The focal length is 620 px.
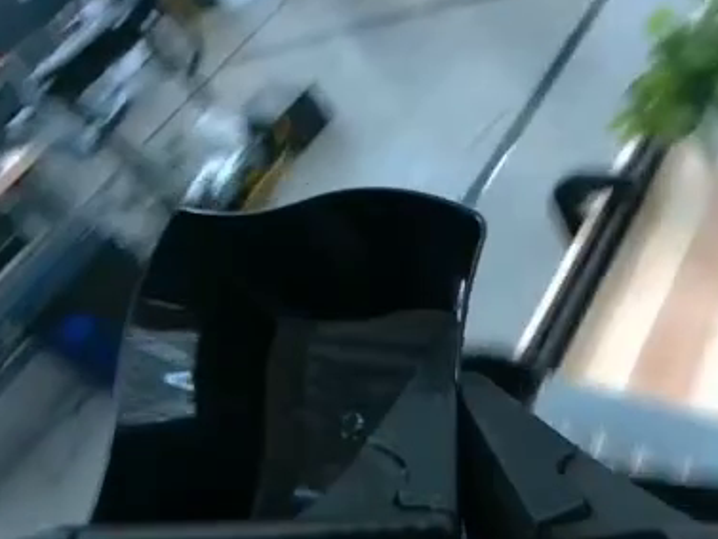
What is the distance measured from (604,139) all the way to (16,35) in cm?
220.6

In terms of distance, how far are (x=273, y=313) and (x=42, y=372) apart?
3.141 metres

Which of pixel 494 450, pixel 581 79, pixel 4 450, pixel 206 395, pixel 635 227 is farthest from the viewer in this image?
pixel 4 450

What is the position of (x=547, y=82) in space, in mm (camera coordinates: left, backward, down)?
(-708, -2280, -698)

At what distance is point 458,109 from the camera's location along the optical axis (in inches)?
98.38

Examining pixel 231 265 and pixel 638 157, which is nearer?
pixel 231 265

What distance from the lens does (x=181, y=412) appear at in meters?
0.170

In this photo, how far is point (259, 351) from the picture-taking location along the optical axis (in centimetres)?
18.2

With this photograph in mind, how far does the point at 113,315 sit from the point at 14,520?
0.809 metres

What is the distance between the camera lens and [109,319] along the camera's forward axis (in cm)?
240.6

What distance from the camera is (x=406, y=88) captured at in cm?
289.1

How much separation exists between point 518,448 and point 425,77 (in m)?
2.949

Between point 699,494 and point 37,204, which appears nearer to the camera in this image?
point 699,494

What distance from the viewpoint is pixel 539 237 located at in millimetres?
1719

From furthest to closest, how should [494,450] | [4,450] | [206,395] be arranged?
[4,450] → [206,395] → [494,450]

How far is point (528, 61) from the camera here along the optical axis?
8.080ft

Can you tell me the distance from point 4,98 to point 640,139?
3.015 m

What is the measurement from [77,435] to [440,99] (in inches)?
78.78

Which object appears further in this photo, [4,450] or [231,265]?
[4,450]

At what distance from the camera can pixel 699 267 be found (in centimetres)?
43.6

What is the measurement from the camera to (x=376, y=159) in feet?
8.500

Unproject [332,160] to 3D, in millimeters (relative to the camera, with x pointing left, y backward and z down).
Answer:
(114, -2796, -484)

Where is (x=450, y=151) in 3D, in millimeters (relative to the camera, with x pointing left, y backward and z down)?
(-346, -2309, -441)
